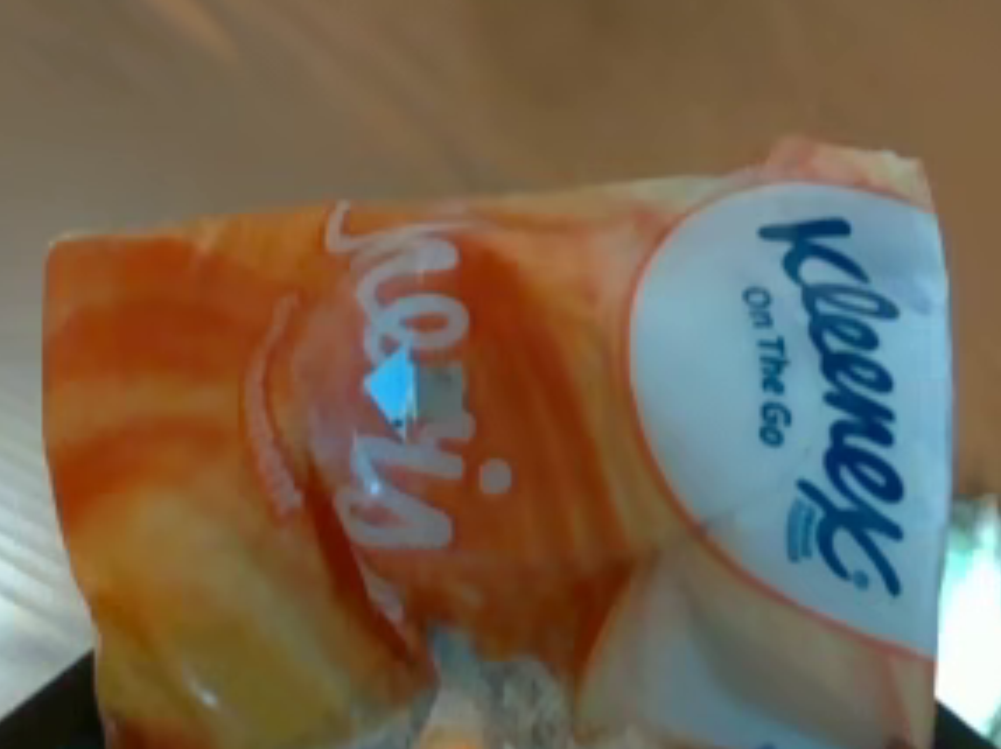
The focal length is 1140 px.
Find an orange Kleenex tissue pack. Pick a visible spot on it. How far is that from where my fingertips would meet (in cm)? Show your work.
Where the fingertips would meet: pixel (458, 686), depth ≈ 9.5 cm
Orange Kleenex tissue pack: pixel (505, 446), depth ≈ 7.7 cm
Forward = object depth − fingertip depth = 7.7 − 9.5 = -1.8 cm
Right of the fingertips ≈ 0.3 cm
Down from the fingertips ≈ -2.3 cm
Straight-line distance = √(forward² + right² + down²) = √((-1.8)² + 0.3² + (-2.3)²) = 2.9 cm
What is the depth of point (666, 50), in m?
0.368
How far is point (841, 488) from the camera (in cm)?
7.5
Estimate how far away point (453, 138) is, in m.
0.357
